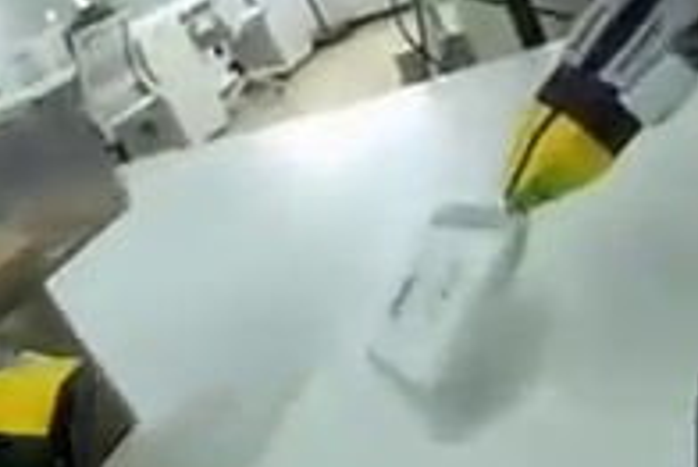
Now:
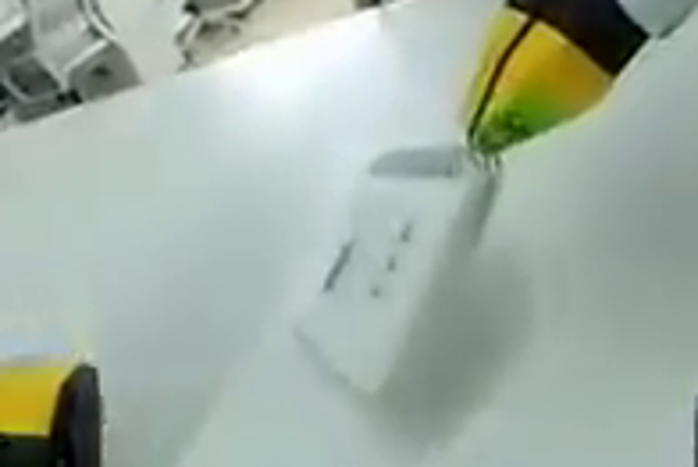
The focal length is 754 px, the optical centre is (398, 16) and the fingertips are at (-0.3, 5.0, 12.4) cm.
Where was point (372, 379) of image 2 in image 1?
[424, 397]
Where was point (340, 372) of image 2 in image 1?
[397, 390]
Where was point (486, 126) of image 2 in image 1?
[520, 190]
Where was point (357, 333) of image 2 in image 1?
[414, 357]
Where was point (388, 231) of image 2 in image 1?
[441, 271]
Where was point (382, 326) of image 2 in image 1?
[434, 352]
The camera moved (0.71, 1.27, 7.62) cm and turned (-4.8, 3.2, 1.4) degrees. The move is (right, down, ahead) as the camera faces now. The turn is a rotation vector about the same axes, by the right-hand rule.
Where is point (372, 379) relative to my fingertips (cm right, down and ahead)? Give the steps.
Match in image 1: (424, 397)
Lens distortion: too large to triangulate
Depth by eye ≈ 25.0 cm
Right of the camera ≈ -0.9 cm
Down from the camera ≈ 13.1 cm
Offset = (right, down, depth) − fingertips = (-0.9, 13.1, 25.0) − (-0.3, 5.0, 12.4) = (-0.6, 8.1, 12.6) cm
Would the fingertips close on that exact spot? no
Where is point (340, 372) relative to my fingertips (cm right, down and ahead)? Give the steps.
Match in image 1: (397, 390)
Lens distortion: too large to triangulate
Depth by eye ≈ 26.8 cm
Right of the camera ≈ -2.2 cm
Down from the camera ≈ 13.7 cm
Offset = (right, down, depth) − fingertips = (-2.2, 13.7, 26.8) − (-0.3, 5.0, 12.4) = (-1.9, 8.7, 14.4) cm
Would the fingertips close on that exact spot? no
